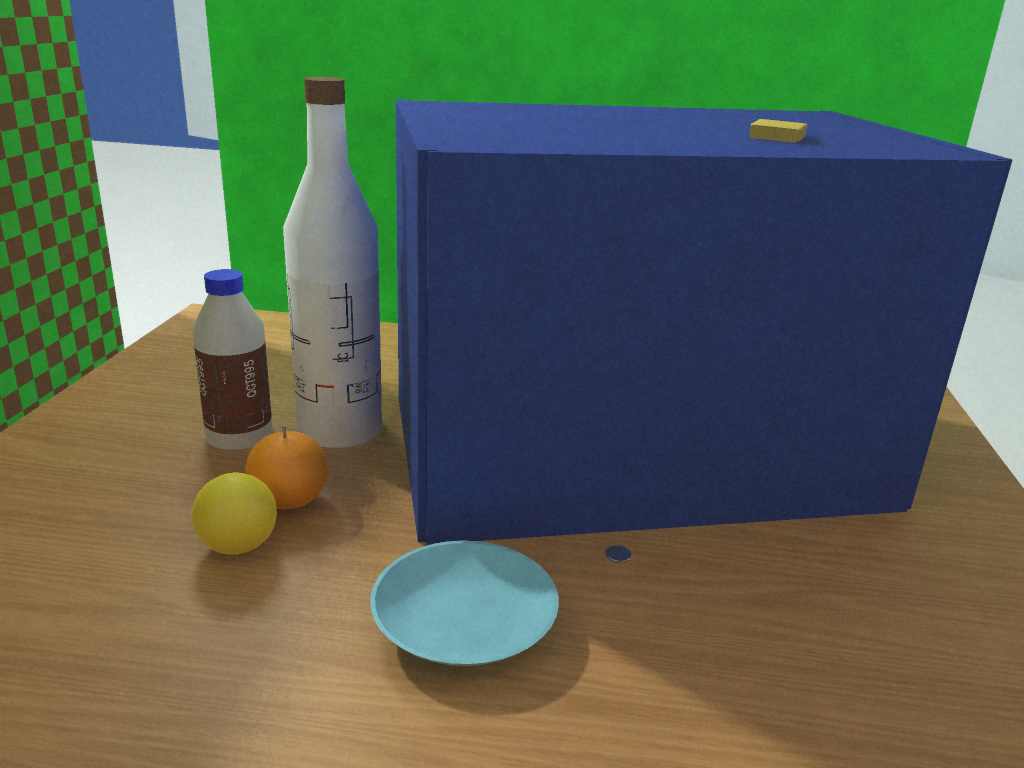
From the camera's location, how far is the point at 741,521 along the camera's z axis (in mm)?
661

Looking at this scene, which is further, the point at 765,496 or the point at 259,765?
the point at 765,496

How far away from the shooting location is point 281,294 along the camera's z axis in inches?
46.09

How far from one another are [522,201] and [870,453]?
345 mm

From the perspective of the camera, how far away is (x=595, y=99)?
100.4cm

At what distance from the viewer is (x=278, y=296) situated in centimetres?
117.3

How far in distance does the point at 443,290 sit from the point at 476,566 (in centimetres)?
19.1

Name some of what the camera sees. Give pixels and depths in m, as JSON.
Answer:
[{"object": "plug", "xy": [778, 130], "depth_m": 0.598}, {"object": "bowl", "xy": [464, 602], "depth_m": 0.555}]

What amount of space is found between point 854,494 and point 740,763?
0.287 metres

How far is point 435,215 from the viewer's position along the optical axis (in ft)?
1.692

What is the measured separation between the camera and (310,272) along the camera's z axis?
673 mm

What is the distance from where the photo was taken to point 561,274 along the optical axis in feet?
1.794

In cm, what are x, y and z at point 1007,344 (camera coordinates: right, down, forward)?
(164.3, -13.1, 280.6)

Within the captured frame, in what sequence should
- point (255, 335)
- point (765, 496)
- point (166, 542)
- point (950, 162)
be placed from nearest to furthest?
point (950, 162), point (166, 542), point (765, 496), point (255, 335)

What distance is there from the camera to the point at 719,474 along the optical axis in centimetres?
63.8

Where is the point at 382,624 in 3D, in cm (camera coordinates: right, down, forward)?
(-7.8, 14.4, 50.8)

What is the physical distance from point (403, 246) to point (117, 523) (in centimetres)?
29.8
